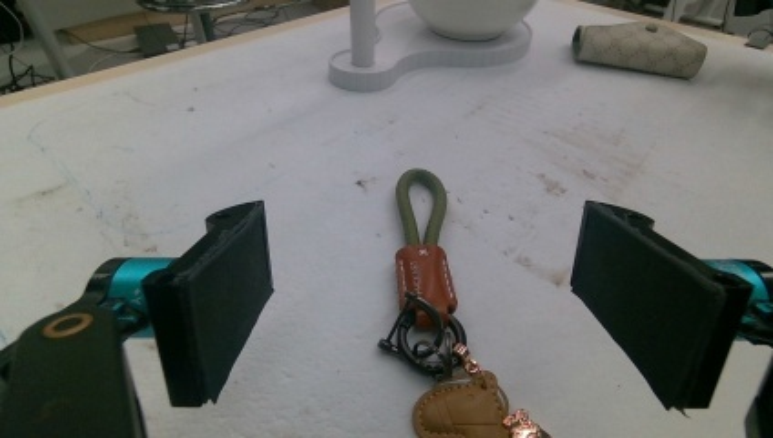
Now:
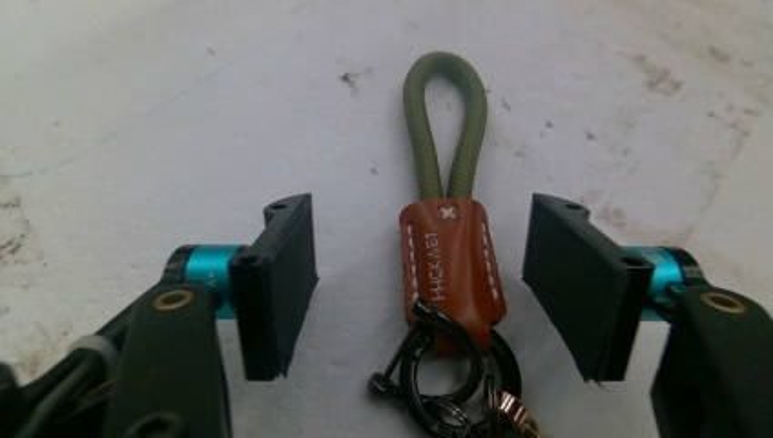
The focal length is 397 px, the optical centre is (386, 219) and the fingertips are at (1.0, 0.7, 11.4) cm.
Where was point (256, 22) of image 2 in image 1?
[300, 149]
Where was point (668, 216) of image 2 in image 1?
[556, 261]
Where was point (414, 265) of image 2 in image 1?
[404, 280]
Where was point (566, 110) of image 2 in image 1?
[496, 203]
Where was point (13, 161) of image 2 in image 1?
[150, 225]
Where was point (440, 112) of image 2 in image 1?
[418, 202]
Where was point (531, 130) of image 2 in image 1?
[474, 214]
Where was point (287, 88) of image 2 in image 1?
[322, 188]
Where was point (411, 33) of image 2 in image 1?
[399, 158]
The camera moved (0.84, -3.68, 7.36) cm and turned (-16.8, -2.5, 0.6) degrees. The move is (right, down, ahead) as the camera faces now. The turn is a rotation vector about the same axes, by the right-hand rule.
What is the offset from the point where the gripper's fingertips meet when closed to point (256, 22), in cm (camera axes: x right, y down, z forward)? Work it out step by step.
Match in image 1: (300, 149)
Lens distortion: small
With the camera's turn undone = (300, 149) rotated by (16.8, 2.5, -0.6) degrees = (309, 21)
Parallax in x = 309 - 256 = 53 px
Pixels from centre = 309 - 386 = -77 px
Depth = (focal length * move right - pixels from centre * move ahead) / parallax = (397 * 0.84 - (-77) * 7.36) / 53 = (333.48 - (-566.72)) / 53 = 900.2 / 53 = 17.0 cm
Right of the camera = (x - centre x) * depth / focal length = (256 - 386) * 17.0 / 397 = -5.6 cm
Down from the camera = (y - centre y) * depth / focal length = (22 - 219) * 17.0 / 397 = -8.4 cm
Offset = (right, down, depth) - fingertips = (-5.6, -8.4, 17.0) - (1.0, 0.7, 11.4) = (-6.6, -9.1, 5.6) cm
If I closed now, would that point be between the fingertips? no
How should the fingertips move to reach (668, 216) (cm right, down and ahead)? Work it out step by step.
Match in image 1: (556, 261)
Lens distortion: small
With the camera's turn undone = (556, 261) rotated by (16.8, 2.5, -0.6) degrees = (579, 141)
Parallax in x = 579 - 668 = -89 px
Pixels from centre = 579 - 386 = 193 px
Depth = (focal length * move right - pixels from centre * move ahead) / parallax = (397 * 0.84 - 193 * 7.36) / (-89) = (333.48 - 1420.48) / (-89) = -1087 / (-89) = 12.2 cm
Right of the camera = (x - centre x) * depth / focal length = (668 - 386) * 12.2 / 397 = 8.7 cm
Down from the camera = (y - centre y) * depth / focal length = (216 - 219) * 12.2 / 397 = -0.1 cm
Offset = (right, down, depth) - fingertips = (8.7, -0.1, 12.2) - (1.0, 0.7, 11.4) = (7.7, -0.8, 0.8) cm
If I closed now, would that point be between the fingertips? no
